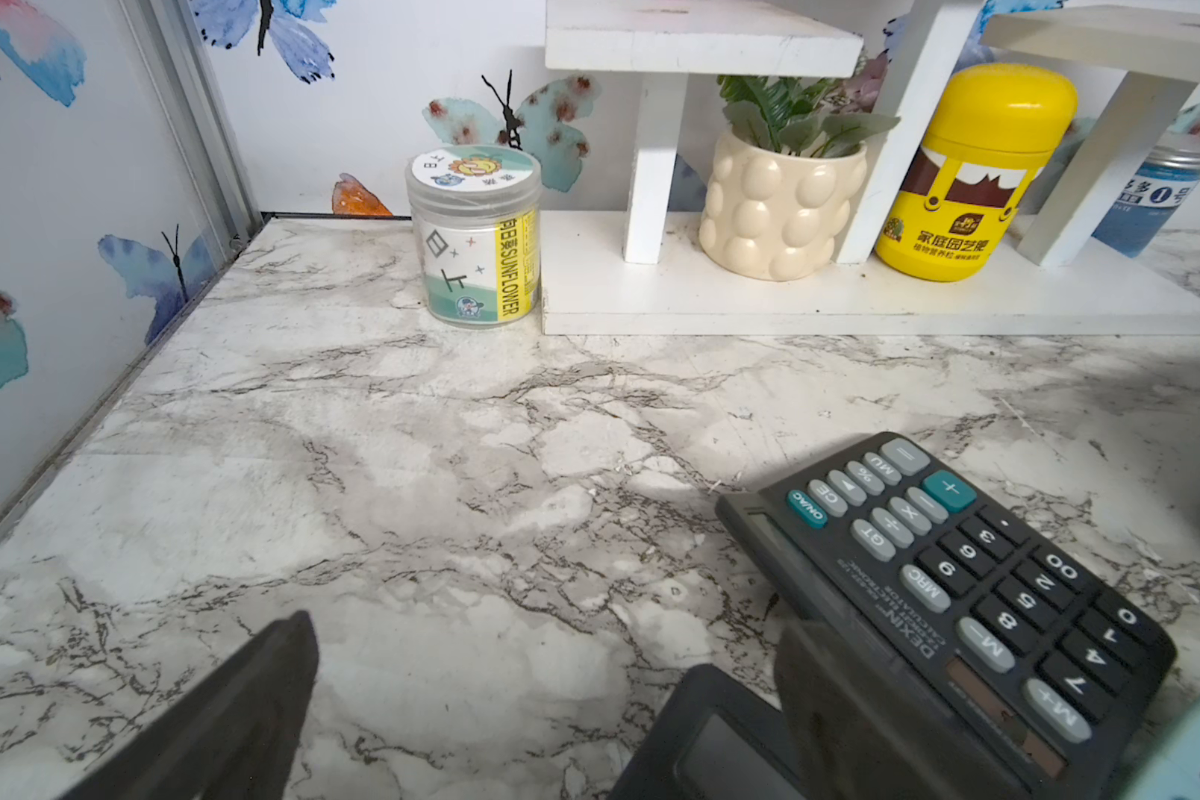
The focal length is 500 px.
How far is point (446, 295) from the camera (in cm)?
32.2
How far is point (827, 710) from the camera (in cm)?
7.7
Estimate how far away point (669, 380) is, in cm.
30.1
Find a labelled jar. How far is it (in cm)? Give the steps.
Position in the image: (475, 239)
Opposite edges: (416, 235), (539, 235)
Apparent size = 539 - 416 = 123 px
Real size ≈ 7.5 cm
Depth = focal length × real size / apparent size = 500 × 7.5 / 123 = 30.5 cm
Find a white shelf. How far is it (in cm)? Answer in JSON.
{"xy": [866, 301], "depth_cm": 34.1}
